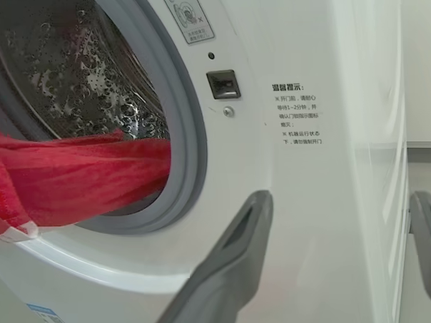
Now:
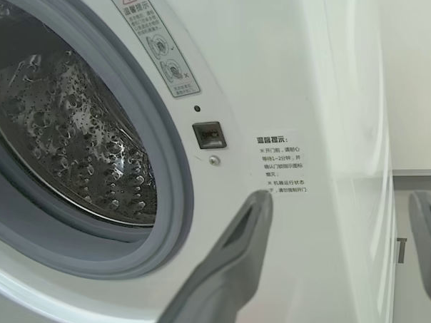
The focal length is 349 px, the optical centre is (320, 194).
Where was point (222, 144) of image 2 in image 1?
[237, 94]
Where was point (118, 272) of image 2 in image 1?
[133, 227]
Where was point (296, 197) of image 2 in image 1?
[311, 149]
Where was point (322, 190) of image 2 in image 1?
[337, 143]
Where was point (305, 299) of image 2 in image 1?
[316, 257]
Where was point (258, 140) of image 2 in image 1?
[273, 87]
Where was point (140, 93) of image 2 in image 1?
[154, 39]
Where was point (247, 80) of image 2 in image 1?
[263, 22]
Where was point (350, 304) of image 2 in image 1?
[362, 262]
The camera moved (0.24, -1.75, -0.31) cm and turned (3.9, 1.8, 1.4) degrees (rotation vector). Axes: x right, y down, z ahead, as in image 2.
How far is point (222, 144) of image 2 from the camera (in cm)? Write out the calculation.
Same point in image 1: (237, 94)
Lens distortion: small
Corrected for the turn = (237, 94) rotated by (-3.9, -1.8, -1.4) degrees = (225, 121)
Parallax in y = 121 − 144 = -23 px
Pixels from centre = 121 − 194 = -73 px
Depth = (focal length × move down − pixels from centre × move ahead) ÷ parallax = (349 × (-1.75) − (-73) × (-0.31)) ÷ (-23) = (-610.75 − 22.63) ÷ (-23) = -633.38 ÷ (-23) = 27.5 cm
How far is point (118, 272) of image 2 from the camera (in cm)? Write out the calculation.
Same point in image 1: (133, 227)
Lens distortion: small
Corrected for the turn = (133, 227) rotated by (-3.9, -1.8, -1.4) degrees = (118, 257)
Parallax in y = 257 − 272 = -15 px
Pixels from centre = 257 − 194 = 63 px
Depth = (focal length × move down − pixels from centre × move ahead) ÷ parallax = (349 × (-1.75) − 63 × (-0.31)) ÷ (-15) = (-610.75 − (-19.53)) ÷ (-15) = -591.22 ÷ (-15) = 39.4 cm
